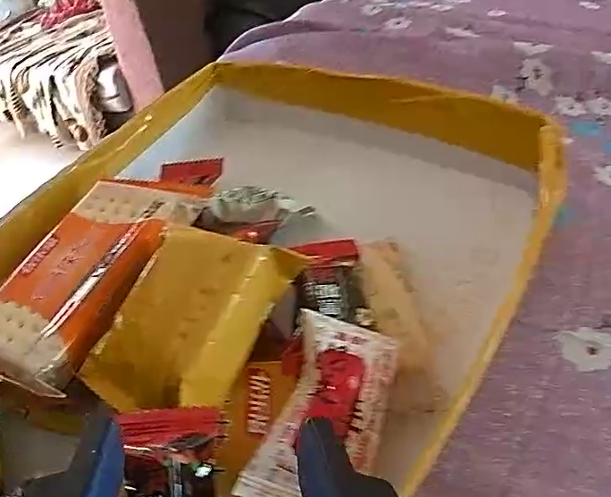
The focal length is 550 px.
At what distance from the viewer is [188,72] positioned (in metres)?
1.429

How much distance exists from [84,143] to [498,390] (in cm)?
182.8

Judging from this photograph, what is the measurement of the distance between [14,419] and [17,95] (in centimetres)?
204.8

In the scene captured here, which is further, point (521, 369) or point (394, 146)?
point (394, 146)

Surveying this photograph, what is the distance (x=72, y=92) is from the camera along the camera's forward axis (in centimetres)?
162.2

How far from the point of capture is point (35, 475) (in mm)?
186

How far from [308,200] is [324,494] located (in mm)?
204

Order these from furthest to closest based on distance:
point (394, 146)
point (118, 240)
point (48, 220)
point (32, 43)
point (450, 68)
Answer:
point (32, 43) > point (450, 68) > point (394, 146) > point (48, 220) > point (118, 240)

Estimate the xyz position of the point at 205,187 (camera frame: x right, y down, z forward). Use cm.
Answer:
(-4.7, -2.9, 25.8)

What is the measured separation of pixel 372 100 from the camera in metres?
0.301

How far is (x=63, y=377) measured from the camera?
0.185m

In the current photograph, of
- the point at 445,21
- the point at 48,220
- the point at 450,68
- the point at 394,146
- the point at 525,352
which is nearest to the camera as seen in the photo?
the point at 525,352

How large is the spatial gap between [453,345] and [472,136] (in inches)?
4.69

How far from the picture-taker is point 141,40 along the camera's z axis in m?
1.306

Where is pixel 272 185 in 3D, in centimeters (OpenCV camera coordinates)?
(-1.7, -3.4, 29.8)

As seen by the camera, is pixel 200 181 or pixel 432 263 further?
pixel 200 181

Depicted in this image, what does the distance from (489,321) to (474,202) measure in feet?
0.241

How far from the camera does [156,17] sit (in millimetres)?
1274

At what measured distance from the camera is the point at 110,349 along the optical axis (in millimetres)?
182

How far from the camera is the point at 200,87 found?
0.338 metres

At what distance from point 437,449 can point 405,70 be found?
0.282m

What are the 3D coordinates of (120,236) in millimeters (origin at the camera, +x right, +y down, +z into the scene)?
(-79, -6, 228)

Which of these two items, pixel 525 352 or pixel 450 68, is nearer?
pixel 525 352
